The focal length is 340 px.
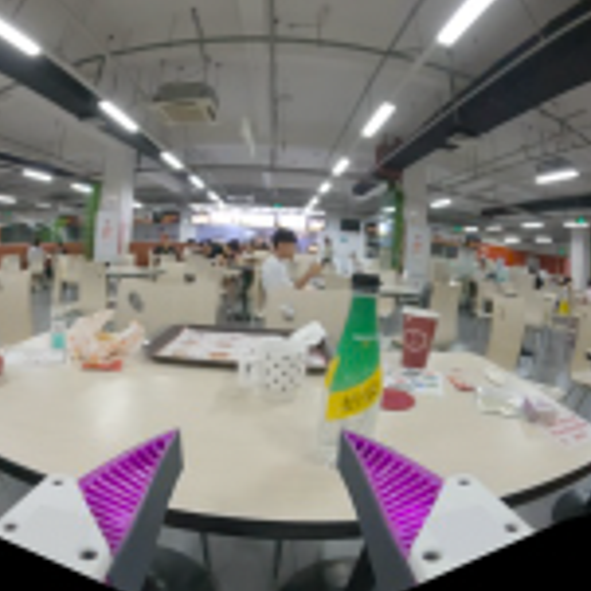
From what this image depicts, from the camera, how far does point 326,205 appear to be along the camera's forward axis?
8004 mm

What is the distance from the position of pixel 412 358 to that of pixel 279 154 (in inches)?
283.52

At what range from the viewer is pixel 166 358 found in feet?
2.084

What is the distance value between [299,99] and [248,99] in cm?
83.2

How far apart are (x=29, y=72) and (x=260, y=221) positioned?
19.835 feet

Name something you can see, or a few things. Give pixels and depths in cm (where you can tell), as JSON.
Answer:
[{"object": "small clear cup", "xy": [283, 369]}, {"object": "round white table", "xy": [217, 459], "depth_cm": 33.8}, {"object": "tall green plastic bottle", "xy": [358, 350], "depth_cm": 32.6}]

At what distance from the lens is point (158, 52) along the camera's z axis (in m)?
3.364

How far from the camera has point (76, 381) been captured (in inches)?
18.90

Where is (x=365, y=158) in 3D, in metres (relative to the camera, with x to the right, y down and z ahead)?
(1.598, -3.017, 7.033)

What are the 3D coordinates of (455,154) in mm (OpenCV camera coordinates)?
(3169, -2734, 5709)

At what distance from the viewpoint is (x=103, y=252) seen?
6.677 meters

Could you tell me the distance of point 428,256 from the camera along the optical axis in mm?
7077

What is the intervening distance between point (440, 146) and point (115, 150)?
21.161 ft

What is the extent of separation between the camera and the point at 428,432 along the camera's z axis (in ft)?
1.408

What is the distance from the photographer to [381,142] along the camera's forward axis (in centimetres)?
620.1

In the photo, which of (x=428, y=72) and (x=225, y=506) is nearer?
(x=225, y=506)

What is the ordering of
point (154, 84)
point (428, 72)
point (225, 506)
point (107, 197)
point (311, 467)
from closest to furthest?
point (225, 506)
point (311, 467)
point (428, 72)
point (154, 84)
point (107, 197)

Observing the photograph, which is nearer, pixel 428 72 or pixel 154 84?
pixel 428 72
